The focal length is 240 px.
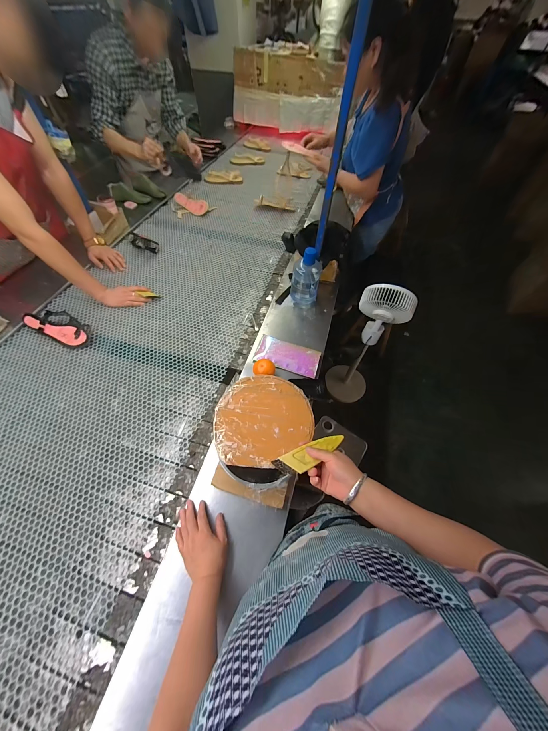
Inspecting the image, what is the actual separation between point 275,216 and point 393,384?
49.41 inches

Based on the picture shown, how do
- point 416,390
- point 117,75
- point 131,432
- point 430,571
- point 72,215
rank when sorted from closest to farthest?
point 430,571 < point 131,432 < point 72,215 < point 117,75 < point 416,390

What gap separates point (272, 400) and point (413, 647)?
1.580 feet

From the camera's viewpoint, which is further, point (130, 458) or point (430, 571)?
point (130, 458)

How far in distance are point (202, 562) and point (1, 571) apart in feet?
1.446

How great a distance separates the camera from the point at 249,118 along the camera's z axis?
6.383ft

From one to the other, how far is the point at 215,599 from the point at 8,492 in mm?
586

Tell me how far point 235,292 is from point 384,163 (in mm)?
827

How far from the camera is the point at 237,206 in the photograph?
4.587 ft

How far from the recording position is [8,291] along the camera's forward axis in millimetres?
927

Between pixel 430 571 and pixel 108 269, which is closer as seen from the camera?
pixel 430 571

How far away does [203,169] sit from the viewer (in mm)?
1599

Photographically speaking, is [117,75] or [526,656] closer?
[526,656]

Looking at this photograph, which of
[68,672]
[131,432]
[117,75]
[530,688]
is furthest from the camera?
[117,75]

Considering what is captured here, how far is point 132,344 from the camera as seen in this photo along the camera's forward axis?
33.84 inches

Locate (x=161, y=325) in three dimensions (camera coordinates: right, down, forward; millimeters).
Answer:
(-422, -151, 914)

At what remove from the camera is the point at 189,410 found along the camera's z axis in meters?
0.731

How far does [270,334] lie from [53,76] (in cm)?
110.3

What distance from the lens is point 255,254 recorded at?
1.159 m

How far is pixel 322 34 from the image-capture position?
1608mm

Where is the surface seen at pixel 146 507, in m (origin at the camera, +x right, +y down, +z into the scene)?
(-0.311, 0.346, 0.592)

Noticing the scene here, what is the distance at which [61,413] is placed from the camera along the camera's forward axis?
71.7cm

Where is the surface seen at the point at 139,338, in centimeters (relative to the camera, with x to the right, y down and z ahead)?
(-48.3, -9.6, 87.5)
